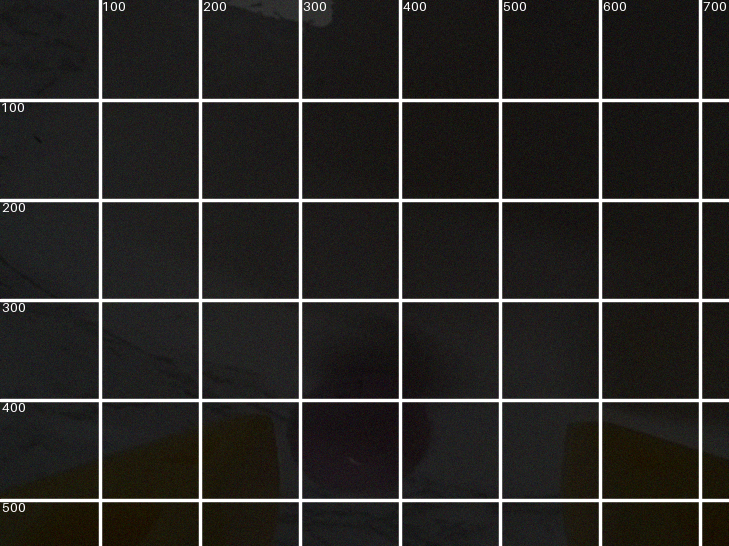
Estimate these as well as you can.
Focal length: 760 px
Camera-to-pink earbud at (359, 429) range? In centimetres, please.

10.1 cm

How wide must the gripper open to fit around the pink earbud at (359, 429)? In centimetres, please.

2.0 cm

